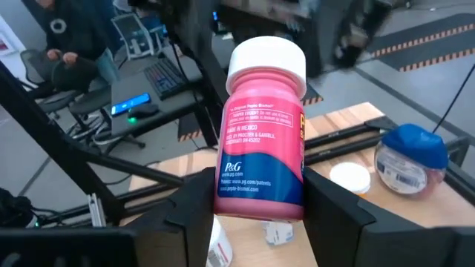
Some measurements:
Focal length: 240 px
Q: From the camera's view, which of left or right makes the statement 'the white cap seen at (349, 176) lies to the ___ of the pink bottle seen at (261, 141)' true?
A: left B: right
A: B
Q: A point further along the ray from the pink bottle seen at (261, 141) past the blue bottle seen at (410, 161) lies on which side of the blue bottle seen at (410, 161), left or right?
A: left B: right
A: B
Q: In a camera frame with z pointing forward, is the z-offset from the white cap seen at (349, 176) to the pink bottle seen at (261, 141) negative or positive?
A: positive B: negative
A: B
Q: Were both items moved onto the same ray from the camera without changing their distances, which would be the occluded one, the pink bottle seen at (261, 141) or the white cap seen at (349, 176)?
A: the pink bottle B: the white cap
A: B
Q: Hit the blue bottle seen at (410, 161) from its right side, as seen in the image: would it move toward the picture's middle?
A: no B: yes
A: B
